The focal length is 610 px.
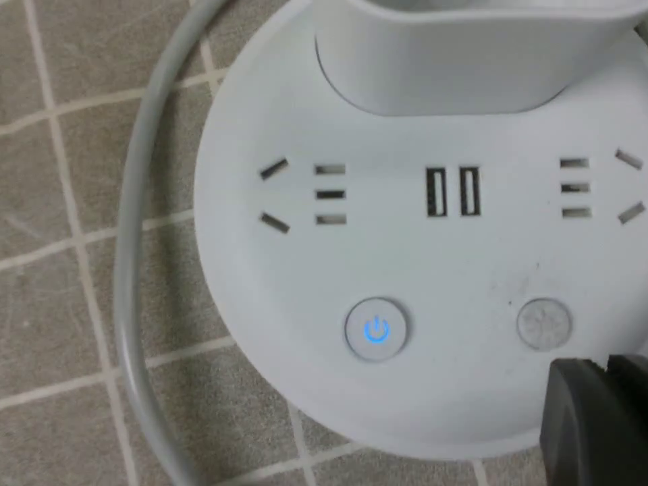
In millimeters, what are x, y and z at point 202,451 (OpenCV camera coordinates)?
(-35, 61, 180)

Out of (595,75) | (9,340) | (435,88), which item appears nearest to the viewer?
(435,88)

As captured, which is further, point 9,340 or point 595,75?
point 9,340

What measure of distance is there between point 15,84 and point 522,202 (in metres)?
0.153

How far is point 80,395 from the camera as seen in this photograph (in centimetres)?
18.2

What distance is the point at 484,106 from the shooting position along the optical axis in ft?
0.491

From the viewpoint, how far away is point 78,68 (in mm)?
191

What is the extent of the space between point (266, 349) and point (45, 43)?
11.7 cm

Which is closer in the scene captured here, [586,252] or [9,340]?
[586,252]

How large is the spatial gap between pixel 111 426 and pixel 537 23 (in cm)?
15.3

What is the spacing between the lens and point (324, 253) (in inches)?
6.06

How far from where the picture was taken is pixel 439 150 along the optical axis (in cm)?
15.5

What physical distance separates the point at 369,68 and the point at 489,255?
0.186 feet

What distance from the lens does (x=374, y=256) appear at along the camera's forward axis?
153mm

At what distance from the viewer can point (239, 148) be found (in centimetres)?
15.8

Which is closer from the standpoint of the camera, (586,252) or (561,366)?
(561,366)

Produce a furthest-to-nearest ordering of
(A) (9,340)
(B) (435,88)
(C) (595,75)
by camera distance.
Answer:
(A) (9,340), (C) (595,75), (B) (435,88)

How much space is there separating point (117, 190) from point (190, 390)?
0.063 meters

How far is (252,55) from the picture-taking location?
162 mm

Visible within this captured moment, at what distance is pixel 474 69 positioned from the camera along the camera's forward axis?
124mm

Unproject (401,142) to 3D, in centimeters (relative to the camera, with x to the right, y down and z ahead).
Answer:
(2.0, -2.6, 15.6)

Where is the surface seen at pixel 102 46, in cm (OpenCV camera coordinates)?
(-6.7, -5.9, 19.1)

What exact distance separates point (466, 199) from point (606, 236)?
0.037 m
